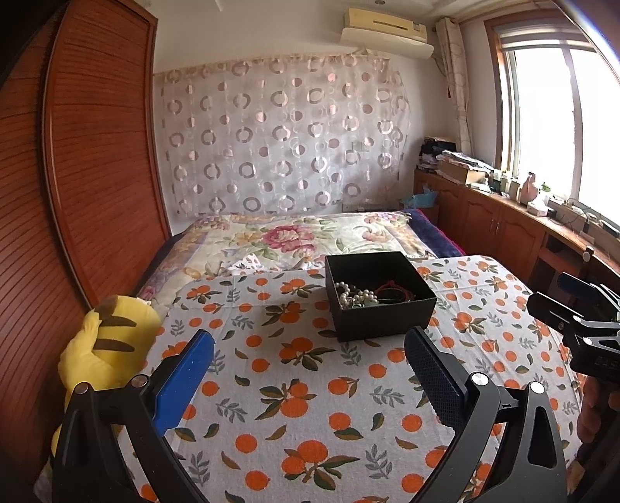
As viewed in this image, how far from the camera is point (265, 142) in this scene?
1.84 meters

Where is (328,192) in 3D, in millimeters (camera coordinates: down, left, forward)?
(-653, -167, 2143)

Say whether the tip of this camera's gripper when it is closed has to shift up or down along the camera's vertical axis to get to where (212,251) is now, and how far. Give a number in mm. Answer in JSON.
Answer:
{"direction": "up", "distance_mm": 89}

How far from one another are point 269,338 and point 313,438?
14.6 centimetres

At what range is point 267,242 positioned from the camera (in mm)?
1189

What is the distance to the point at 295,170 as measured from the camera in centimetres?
200.3

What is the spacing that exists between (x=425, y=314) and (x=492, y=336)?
4.98 inches

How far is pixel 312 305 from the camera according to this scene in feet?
1.16

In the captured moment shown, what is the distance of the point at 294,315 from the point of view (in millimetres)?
338

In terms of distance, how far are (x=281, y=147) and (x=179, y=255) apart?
4.547ft

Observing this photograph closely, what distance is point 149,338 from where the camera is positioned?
0.43 m

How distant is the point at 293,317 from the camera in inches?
13.08

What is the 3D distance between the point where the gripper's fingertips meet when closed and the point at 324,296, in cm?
24.4

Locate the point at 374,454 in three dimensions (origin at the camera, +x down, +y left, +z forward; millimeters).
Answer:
(174, -59, 160)

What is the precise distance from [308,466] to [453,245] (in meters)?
1.22

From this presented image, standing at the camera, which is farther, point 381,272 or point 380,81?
point 380,81

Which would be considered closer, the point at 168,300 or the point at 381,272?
the point at 381,272

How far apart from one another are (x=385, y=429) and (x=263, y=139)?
83.02 inches

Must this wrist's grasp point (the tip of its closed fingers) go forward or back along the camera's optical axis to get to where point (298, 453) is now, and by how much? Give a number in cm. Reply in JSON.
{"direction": "forward", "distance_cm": 3.5}

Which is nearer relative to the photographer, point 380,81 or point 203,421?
point 203,421

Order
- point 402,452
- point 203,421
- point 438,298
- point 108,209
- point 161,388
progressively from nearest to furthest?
point 161,388 → point 402,452 → point 203,421 → point 438,298 → point 108,209

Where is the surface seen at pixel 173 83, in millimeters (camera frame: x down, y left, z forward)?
(-1614, 1225, 1414)

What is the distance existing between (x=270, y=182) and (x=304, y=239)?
1.08 metres

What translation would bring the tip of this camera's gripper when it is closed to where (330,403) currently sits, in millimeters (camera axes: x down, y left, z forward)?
(109, -21, 84)

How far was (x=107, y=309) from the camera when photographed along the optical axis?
37.9 centimetres

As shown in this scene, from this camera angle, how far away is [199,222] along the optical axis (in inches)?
52.53

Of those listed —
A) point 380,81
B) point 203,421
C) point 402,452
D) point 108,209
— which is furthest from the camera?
point 380,81
